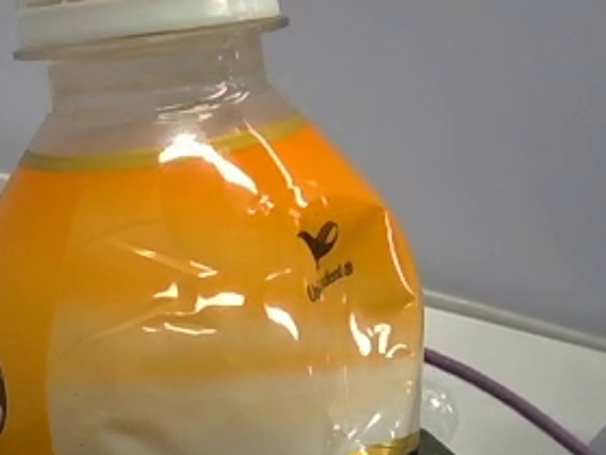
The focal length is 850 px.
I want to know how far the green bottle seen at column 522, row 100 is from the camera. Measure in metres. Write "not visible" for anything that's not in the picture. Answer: not visible
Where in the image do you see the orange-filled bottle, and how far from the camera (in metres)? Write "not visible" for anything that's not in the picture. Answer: column 180, row 358, 0.080 metres
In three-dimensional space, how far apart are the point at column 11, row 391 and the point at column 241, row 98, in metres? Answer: 0.040 metres.
